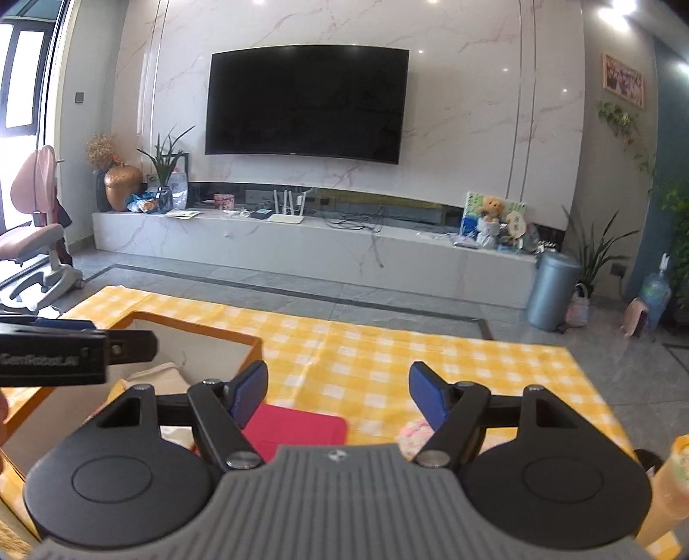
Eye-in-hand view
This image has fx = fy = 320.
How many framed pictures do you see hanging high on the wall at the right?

There is one framed picture hanging there.

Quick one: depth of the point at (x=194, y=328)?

37cm

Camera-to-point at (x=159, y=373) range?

38cm

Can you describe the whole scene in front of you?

I see a living room with a large screen mounted on a white marble-patterned wall, above a long low ledge holding plants, a router and other small items. In front of me is a table with a yellow and white checked cloth, with an open box and a flat red item on it. My black and grey gripper is at the bottom of the view.

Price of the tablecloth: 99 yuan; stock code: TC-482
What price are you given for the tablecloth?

The tablecloth's price is 99 yuan.

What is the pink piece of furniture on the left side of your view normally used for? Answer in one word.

Sitting

